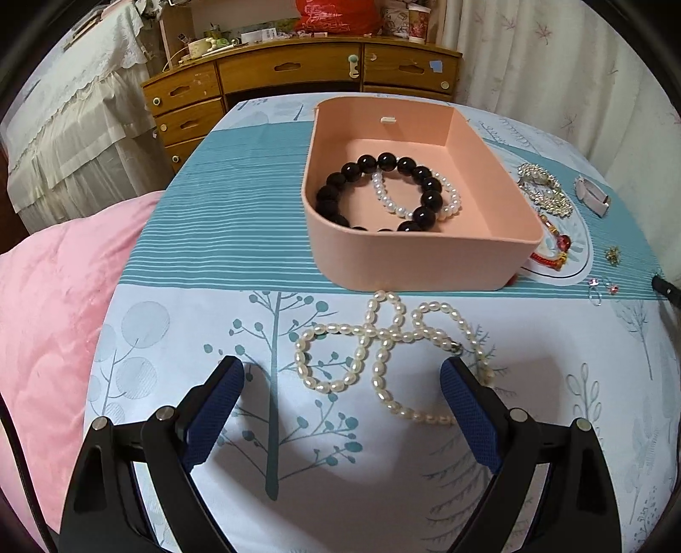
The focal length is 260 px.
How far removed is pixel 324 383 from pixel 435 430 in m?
0.056

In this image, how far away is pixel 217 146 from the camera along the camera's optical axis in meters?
0.239

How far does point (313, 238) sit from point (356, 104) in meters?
0.161

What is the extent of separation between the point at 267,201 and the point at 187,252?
6.9 centimetres

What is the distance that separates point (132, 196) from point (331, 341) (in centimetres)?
129.7

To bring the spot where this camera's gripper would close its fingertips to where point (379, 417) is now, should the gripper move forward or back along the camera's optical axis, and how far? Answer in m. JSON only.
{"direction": "back", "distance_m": 0.024}

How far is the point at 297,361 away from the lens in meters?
0.120

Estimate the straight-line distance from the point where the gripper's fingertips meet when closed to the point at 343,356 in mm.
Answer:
9

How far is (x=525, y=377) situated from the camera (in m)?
0.111

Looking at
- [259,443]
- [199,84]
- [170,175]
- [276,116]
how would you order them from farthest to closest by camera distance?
[170,175] > [199,84] > [276,116] > [259,443]

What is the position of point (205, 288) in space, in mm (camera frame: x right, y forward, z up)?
(-80, 142, 0)

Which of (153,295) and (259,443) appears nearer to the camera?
(259,443)

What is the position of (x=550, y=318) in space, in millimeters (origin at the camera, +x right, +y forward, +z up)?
(137, 128, -20)

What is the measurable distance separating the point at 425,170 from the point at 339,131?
9.7 cm

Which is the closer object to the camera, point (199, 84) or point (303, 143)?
point (303, 143)

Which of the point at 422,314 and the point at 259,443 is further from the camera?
the point at 422,314

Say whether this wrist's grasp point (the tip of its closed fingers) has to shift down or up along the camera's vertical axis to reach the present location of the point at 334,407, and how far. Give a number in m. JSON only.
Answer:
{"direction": "down", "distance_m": 0.019}

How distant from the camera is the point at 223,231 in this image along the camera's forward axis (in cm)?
16.7

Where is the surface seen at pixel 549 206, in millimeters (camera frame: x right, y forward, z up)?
(201, 182, 78)

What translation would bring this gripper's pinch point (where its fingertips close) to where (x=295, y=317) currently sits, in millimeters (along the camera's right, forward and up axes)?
(-22, 2, 20)

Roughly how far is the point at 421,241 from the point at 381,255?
1.9cm

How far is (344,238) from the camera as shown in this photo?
10.7 cm

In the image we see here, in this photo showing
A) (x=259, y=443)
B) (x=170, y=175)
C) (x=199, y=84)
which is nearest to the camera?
(x=259, y=443)

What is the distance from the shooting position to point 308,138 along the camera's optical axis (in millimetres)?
234

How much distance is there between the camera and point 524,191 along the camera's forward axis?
197 mm

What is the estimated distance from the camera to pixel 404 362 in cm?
12.0

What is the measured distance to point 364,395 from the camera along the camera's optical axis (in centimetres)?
11.2
